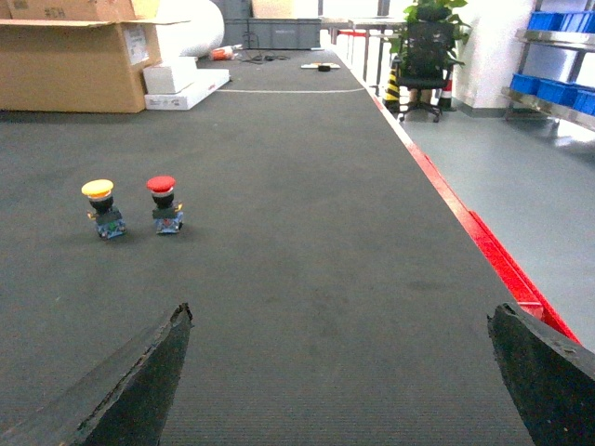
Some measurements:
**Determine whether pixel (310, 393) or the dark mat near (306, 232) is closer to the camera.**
pixel (310, 393)

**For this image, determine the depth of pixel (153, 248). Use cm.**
roughly 51.3 centimetres

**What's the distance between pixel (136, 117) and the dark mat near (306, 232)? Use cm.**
roughly 82.1 centimetres

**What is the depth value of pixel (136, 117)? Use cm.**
roughly 110.8 centimetres

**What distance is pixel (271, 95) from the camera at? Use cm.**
roughly 138.9 centimetres

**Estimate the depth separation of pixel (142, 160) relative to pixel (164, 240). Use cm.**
roughly 28.5 centimetres

